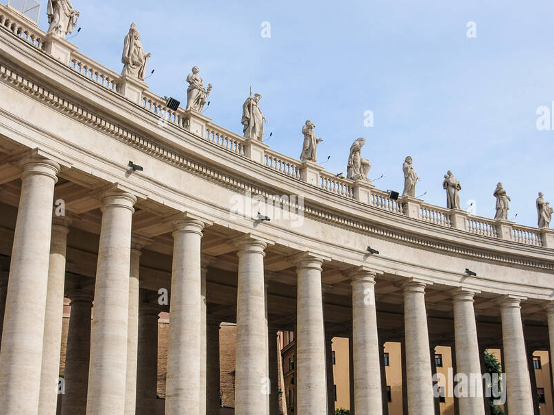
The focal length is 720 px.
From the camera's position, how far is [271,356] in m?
52.7

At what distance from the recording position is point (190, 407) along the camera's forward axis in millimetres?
33329

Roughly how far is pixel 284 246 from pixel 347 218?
560 centimetres

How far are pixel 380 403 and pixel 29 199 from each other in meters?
23.8

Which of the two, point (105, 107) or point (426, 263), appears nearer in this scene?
point (105, 107)

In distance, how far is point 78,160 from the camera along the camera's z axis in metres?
31.6

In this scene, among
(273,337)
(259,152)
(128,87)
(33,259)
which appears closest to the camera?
(33,259)

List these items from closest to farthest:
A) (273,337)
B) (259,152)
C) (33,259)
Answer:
(33,259), (259,152), (273,337)

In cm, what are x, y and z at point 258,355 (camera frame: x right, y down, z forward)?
(-95, 776, 3736)

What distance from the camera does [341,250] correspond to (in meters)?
43.8

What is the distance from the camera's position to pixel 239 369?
123 feet

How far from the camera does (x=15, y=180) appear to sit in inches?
1343

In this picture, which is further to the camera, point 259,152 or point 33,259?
point 259,152

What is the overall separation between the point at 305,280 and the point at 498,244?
17298mm

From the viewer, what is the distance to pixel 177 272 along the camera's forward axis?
117 feet

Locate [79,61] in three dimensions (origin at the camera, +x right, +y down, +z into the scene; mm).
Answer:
(-9181, -6746, 33657)

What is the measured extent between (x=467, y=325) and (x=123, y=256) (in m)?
26.1

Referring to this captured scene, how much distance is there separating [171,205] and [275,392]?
66.0 ft

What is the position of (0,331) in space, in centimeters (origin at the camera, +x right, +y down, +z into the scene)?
(-1468, 656, 3778)

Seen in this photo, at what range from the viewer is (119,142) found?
3383 centimetres

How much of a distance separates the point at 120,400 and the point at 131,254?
9945mm

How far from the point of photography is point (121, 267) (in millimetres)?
32063

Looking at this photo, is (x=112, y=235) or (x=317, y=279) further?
(x=317, y=279)
